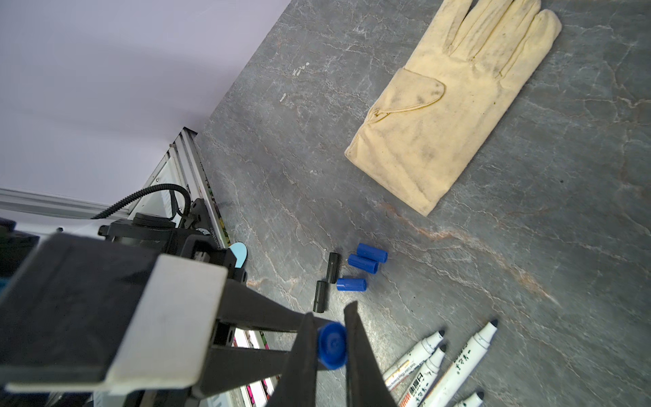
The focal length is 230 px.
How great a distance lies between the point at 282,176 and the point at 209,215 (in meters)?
0.19

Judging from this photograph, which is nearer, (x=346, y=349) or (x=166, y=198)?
(x=346, y=349)

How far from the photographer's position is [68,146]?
480 mm

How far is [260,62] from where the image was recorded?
476mm

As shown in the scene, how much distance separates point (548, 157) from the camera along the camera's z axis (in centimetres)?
21.0

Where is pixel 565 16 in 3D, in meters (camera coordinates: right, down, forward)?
(0.235, -0.168, 0.226)

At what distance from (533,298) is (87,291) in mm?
279

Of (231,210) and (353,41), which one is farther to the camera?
(231,210)

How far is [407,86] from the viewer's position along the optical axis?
284 millimetres

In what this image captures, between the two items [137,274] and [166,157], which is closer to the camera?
[137,274]

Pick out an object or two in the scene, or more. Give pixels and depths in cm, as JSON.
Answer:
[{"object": "cap", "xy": [333, 345], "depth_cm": 8.1}]

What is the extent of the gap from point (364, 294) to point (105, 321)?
0.24 meters

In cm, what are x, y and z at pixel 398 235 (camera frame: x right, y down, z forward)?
(7.9, 4.3, 26.2)

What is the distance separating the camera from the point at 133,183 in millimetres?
605

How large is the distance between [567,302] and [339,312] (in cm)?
20.9

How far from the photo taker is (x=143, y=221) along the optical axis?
33.9 cm

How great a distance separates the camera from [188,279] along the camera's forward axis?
0.07 meters

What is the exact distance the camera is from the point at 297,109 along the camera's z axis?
390mm
